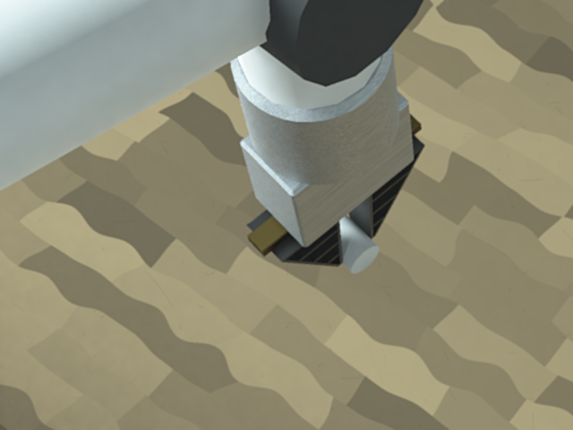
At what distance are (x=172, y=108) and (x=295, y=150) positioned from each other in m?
1.595

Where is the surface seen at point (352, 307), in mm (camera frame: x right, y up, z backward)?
(81, -114, -2021)

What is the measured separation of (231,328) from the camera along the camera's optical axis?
6.595 ft

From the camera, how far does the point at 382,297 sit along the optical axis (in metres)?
2.028

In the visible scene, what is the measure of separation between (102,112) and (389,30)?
0.391 ft

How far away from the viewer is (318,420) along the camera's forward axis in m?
1.932

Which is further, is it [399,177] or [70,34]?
[399,177]

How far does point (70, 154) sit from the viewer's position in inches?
85.66

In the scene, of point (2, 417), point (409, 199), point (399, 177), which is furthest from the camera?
point (409, 199)

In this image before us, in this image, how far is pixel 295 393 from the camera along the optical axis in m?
1.954

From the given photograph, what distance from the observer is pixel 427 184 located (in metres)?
2.125

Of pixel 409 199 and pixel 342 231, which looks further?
pixel 409 199

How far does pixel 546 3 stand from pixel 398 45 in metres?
0.221

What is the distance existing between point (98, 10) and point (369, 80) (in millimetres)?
149

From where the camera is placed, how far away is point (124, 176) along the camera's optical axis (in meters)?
2.152

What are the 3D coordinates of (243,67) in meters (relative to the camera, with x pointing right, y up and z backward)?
(-0.016, 0.055, -0.616)

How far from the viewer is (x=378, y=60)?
0.612m

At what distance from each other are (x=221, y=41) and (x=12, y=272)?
1591mm

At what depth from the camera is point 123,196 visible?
83.95 inches

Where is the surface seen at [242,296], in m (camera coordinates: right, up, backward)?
(-0.055, -0.102, -2.036)

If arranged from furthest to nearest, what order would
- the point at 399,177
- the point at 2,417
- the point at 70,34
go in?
the point at 2,417 → the point at 399,177 → the point at 70,34

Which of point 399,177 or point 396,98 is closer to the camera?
point 396,98
